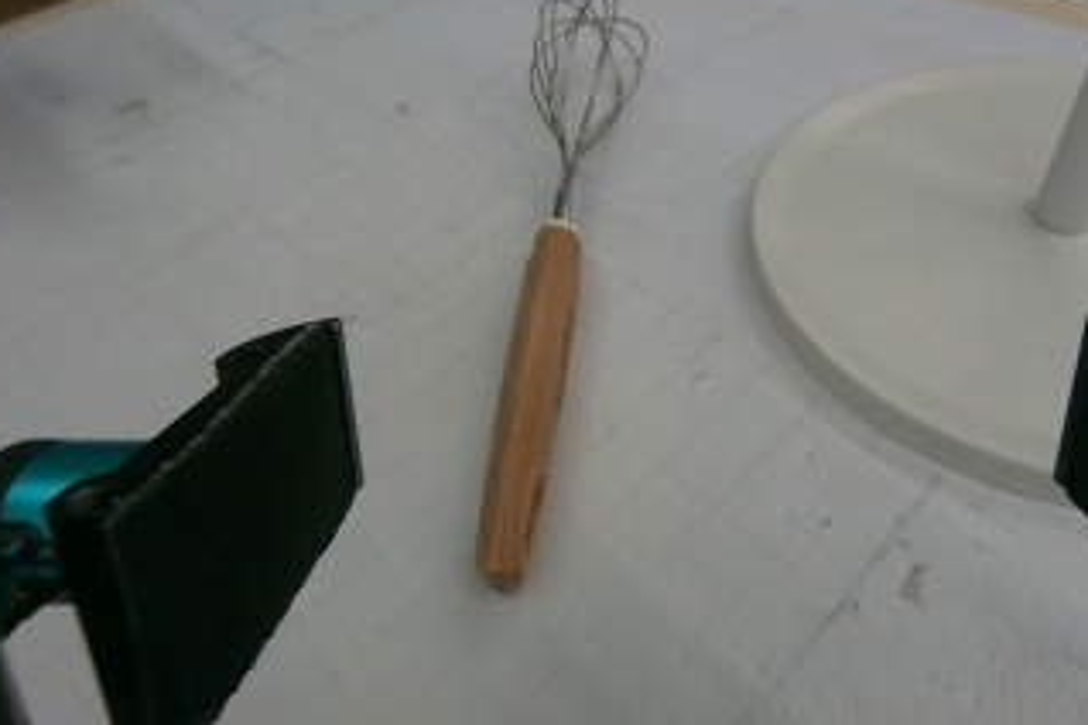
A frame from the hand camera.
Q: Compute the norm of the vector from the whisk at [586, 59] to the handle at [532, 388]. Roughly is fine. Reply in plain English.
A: The estimated distance from the handle at [532, 388] to the whisk at [586, 59] is 23 cm.
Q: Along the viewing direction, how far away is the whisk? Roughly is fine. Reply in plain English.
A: The photo places the whisk at a depth of 38 cm.
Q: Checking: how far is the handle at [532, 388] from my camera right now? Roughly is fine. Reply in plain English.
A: From where the picture was taken, the handle at [532, 388] is about 21 cm away.
